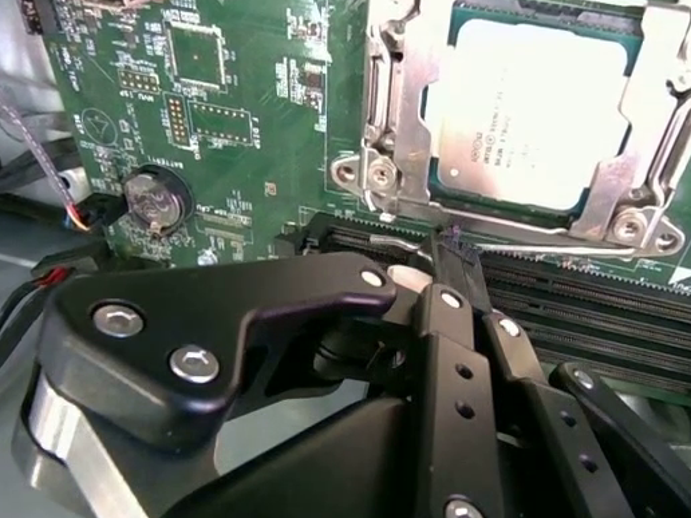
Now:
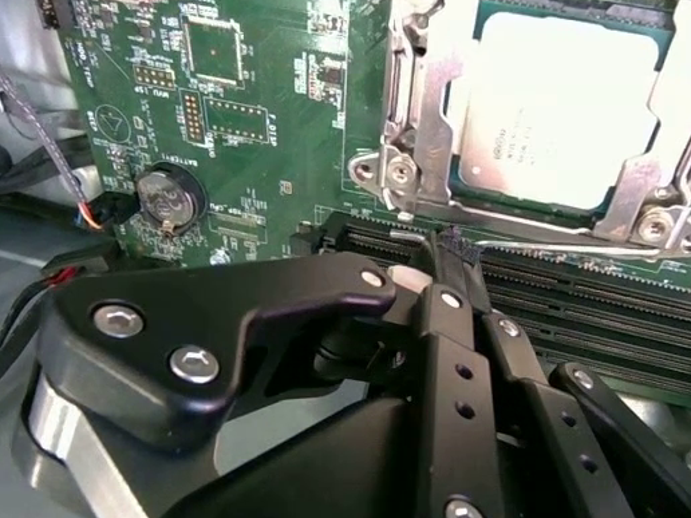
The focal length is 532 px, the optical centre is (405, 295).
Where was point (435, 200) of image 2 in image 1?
[416, 201]
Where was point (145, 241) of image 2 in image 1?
[133, 242]
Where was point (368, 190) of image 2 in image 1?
[351, 191]
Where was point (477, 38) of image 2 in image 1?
[452, 44]
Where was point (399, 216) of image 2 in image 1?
[381, 216]
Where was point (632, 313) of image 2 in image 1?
[610, 311]
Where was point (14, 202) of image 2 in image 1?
[3, 203]
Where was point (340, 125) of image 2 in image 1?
[322, 128]
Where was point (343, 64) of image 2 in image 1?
[323, 69]
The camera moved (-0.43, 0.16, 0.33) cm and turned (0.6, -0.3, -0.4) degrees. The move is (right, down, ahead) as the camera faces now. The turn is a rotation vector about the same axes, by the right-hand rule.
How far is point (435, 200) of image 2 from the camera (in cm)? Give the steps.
Same point in image 1: (416, 201)
Lens distortion: small
With the camera's turn undone = (416, 201) rotated by (-0.6, 0.3, 0.4) degrees = (419, 207)
Disparity in x = 419 - 435 = -16 px
Pixels from centre = 419 - 405 = 14 px
Depth = (focal length * move right - pixels from centre * move ahead) / disparity = (532 * (-0.43) - 14 * 0.33) / (-16) = (-228.76 - 4.62) / (-16) = -233.38 / (-16) = 14.6 cm
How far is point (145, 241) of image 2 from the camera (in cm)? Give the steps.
Same point in image 1: (133, 242)
Lens distortion: small
With the camera's turn undone = (133, 242) rotated by (-0.6, 0.3, 0.4) degrees = (137, 246)
Disparity in x = 137 - 145 = -8 px, too small to triangulate
Depth ≈ 19.7 cm
